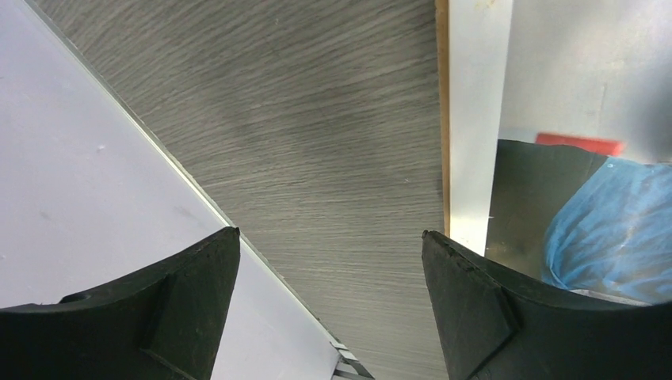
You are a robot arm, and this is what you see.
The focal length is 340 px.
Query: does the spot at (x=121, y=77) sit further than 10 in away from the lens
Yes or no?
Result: No
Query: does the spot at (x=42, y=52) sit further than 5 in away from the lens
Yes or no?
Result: Yes
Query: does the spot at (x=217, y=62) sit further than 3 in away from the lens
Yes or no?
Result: Yes
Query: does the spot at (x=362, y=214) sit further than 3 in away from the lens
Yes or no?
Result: Yes
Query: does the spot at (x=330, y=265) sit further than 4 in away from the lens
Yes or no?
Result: Yes
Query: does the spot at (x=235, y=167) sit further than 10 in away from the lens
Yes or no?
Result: No
